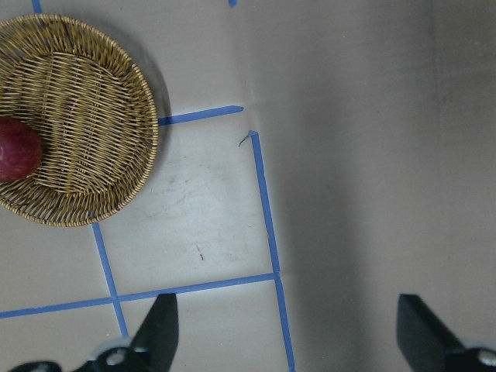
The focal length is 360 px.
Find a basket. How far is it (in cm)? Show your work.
Position in the image: (71, 83)
Endpoints: (79, 21), (79, 225)
Span in pixels = 225 − 21 = 204 px
Actual span ≈ 24.1 cm
Distance = focal length × actual span / span in pixels = 360 × 24.1 / 204 = 42.5 cm
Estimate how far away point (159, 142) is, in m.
0.464
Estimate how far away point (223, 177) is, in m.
0.474
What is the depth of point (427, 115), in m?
0.455
